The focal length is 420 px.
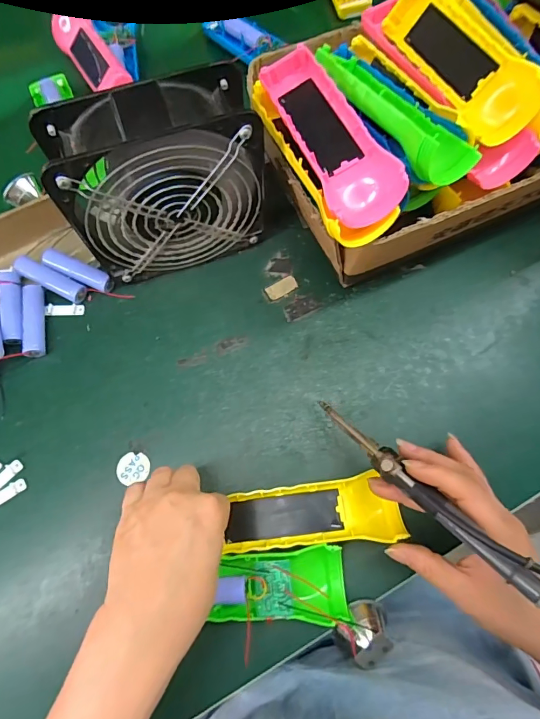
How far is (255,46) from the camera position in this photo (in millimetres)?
459

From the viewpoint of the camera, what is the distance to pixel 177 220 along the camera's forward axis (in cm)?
33.1

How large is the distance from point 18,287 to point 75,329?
63 millimetres

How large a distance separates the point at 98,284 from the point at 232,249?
128 mm

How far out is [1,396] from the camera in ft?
1.212

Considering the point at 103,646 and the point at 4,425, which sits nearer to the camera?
the point at 103,646

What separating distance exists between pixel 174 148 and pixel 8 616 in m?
0.367

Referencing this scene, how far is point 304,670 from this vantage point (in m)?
0.294

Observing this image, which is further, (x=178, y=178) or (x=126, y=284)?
(x=126, y=284)

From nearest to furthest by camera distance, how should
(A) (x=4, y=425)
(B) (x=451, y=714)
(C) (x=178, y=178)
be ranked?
(B) (x=451, y=714) < (C) (x=178, y=178) < (A) (x=4, y=425)

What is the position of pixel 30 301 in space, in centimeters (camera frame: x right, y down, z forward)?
(-21.9, -5.4, 38.1)

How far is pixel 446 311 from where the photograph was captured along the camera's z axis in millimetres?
389

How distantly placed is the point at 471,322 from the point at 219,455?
0.845ft

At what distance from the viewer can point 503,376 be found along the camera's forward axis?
362mm

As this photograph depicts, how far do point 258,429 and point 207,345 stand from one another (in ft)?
0.293

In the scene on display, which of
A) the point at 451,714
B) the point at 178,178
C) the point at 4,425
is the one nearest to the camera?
the point at 451,714

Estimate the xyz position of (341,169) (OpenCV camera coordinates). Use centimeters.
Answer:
(5.1, -13.4, 29.3)

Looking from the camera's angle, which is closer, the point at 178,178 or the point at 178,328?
the point at 178,178

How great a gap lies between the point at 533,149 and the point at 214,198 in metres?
0.245

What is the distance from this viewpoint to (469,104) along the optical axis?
1.056 feet

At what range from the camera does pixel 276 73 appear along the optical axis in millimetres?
324

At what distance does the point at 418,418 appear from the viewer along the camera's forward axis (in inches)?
13.96

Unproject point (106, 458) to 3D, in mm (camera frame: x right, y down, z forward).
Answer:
(-137, 84, 349)
